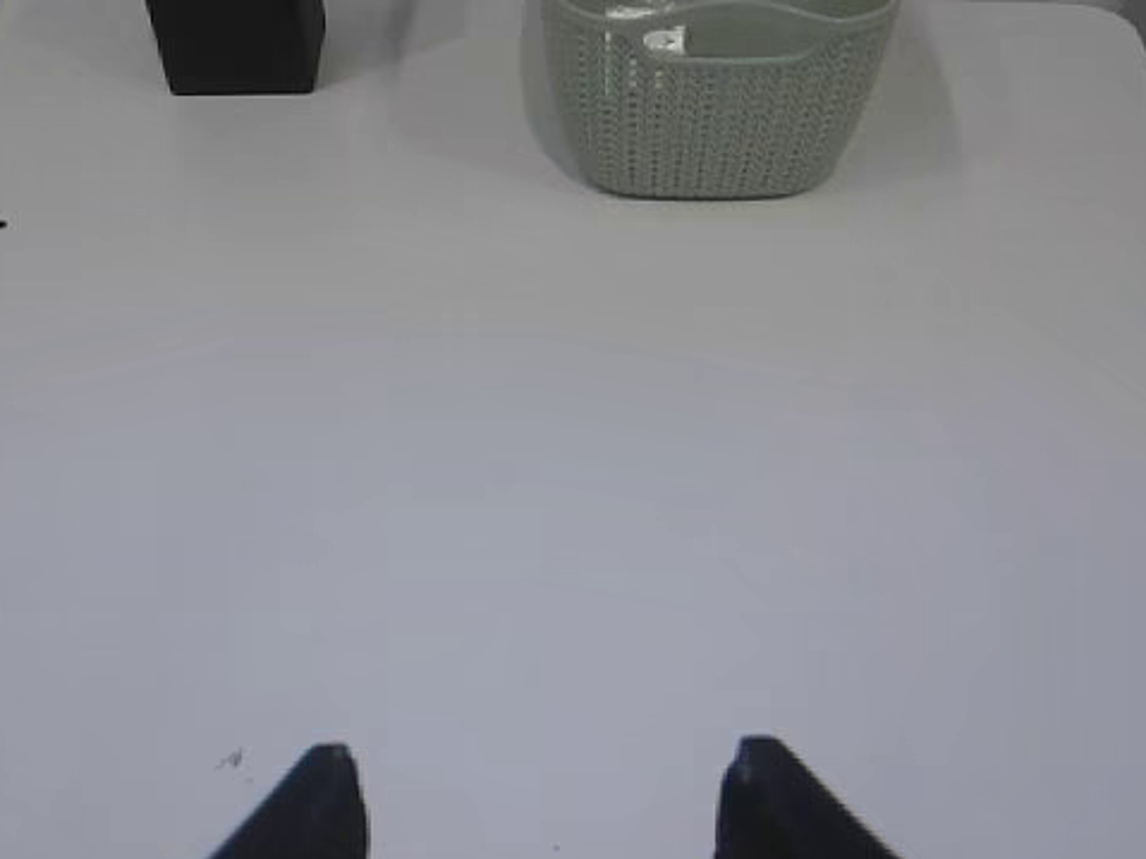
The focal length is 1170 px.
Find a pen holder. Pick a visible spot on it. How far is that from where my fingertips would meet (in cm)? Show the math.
Where the fingertips would meet: pixel (534, 775), depth ≈ 12.1 cm
Pen holder: pixel (233, 44), depth ≈ 58.6 cm
Forward = object depth − fingertip depth = 58.6 − 12.1 = 46.5 cm
Right of the fingertips ≈ -15.4 cm
Down from the fingertips ≈ -26.6 cm
Total distance = √(forward² + right² + down²) = √(46.5² + (-15.4)² + (-26.6)²) = 55.7 cm
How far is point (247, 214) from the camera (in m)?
0.544
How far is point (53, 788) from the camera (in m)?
0.365
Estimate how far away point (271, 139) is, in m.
0.581
